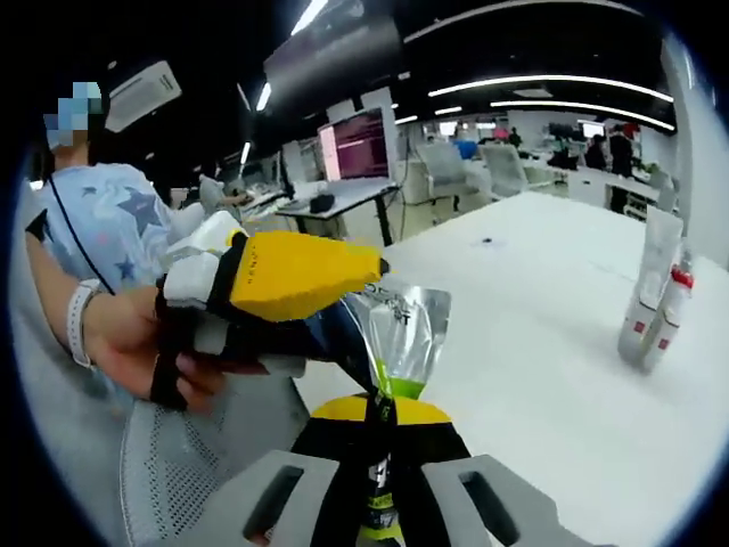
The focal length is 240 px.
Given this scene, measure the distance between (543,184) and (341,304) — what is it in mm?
2243

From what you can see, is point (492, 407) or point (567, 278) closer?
point (492, 407)

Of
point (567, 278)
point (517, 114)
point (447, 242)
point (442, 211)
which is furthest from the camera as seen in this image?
point (517, 114)

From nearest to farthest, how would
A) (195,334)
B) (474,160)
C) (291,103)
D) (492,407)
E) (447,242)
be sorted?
1. (195,334)
2. (492,407)
3. (447,242)
4. (291,103)
5. (474,160)

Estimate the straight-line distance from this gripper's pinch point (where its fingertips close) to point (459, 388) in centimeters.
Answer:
14.7

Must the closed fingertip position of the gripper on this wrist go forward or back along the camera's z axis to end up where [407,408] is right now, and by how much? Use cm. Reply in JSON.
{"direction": "back", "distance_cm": 3.6}

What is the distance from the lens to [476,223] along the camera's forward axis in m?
0.642

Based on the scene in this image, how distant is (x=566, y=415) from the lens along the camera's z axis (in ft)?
0.545

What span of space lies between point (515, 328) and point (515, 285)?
11.0 cm

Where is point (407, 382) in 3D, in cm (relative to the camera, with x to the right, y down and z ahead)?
(1.3, 4.5, 10.5)

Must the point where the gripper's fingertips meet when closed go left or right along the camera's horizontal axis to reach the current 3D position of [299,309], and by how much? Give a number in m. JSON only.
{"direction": "left", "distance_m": 0.037}

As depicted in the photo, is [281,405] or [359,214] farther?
[359,214]

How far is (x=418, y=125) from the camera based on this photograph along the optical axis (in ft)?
14.346

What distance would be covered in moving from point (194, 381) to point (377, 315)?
0.416ft

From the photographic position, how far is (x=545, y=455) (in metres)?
0.142

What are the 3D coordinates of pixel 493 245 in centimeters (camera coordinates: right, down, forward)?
(26.2, -9.2, 50.7)

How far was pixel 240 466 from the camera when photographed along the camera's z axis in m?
0.178

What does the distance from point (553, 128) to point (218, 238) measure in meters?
6.213

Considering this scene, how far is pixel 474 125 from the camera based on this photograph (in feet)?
14.439

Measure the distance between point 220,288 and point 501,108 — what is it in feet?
21.789

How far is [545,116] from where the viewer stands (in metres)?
3.466

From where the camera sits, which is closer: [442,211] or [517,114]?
[442,211]

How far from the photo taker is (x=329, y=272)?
71 millimetres

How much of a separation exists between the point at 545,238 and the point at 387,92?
4773mm

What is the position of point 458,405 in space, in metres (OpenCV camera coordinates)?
(0.082, 0.125, 0.221)

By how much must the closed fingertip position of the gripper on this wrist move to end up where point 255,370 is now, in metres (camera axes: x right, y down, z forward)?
(-0.094, 0.001, 0.010)

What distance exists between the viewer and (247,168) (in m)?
3.602
